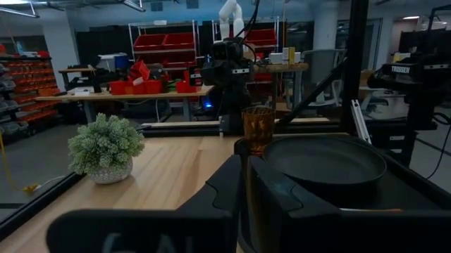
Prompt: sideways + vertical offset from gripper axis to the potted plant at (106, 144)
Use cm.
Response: left: 24.6 / down: 12.3

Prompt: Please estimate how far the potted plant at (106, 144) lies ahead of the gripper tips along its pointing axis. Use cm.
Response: 30.5

